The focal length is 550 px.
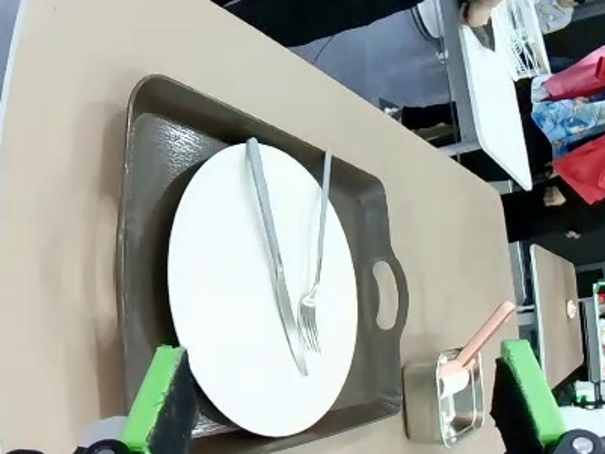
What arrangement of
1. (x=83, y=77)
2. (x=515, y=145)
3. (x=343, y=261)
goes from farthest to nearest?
(x=515, y=145)
(x=343, y=261)
(x=83, y=77)

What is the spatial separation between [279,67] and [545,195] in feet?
5.614

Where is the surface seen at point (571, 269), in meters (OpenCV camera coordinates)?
(1.467, 0.243, 2.753)

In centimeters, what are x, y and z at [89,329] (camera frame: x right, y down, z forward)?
(-14.3, 6.9, 34.5)

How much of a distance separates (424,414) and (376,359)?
0.350 feet

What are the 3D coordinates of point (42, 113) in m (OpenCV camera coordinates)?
(-0.177, -0.075, 0.338)

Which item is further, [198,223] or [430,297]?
[430,297]

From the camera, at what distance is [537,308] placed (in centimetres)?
200.4

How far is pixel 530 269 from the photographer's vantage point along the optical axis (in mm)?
2066

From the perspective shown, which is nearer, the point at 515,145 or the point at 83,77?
the point at 83,77

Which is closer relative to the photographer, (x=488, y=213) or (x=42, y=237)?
(x=42, y=237)

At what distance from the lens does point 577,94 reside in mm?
2015

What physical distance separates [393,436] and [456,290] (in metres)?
0.339

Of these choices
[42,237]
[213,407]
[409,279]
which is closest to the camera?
[42,237]

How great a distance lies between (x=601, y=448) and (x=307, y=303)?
0.433m

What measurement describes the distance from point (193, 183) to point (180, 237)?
0.046 metres

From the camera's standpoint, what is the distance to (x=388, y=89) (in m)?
3.047

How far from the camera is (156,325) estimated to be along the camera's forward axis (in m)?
0.390

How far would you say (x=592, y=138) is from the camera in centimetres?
182.5

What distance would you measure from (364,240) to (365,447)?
0.245 meters

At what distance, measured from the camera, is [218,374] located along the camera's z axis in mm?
402

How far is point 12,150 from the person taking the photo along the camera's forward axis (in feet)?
1.037

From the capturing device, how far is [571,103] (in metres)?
1.963
